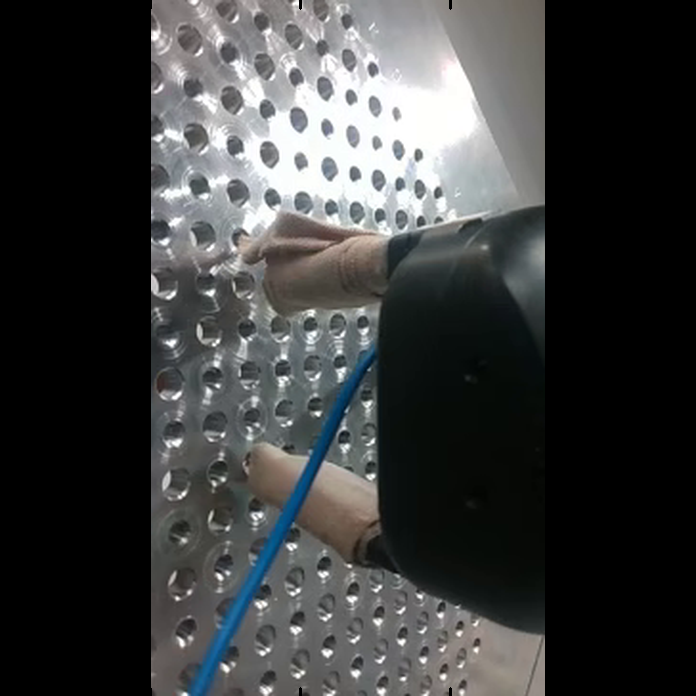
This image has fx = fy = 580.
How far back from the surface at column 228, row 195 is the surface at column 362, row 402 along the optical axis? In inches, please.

1.7

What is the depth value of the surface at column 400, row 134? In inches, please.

9.7

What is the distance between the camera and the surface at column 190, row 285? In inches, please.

6.6

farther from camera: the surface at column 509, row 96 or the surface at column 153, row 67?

surface at column 509, row 96

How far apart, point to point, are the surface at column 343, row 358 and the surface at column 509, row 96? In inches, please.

7.7

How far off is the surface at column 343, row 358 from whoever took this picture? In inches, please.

8.5

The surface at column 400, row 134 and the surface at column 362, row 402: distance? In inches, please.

4.5

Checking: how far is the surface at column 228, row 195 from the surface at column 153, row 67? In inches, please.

1.6

